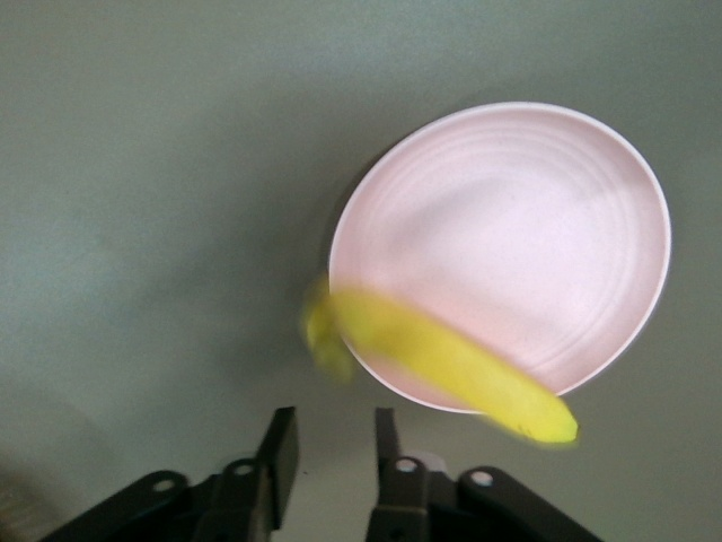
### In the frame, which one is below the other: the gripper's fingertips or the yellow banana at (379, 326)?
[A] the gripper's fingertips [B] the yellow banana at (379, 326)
A

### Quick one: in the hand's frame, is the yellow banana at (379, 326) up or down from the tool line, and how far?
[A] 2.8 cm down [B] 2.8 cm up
B

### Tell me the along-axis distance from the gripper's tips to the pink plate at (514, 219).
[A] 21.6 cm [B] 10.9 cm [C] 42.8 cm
B

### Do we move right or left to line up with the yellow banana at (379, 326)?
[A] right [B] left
A

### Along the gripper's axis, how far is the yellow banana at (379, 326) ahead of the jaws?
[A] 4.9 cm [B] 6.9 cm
A

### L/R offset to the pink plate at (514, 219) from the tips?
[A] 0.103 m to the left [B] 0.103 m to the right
B

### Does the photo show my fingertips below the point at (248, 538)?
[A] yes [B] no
B

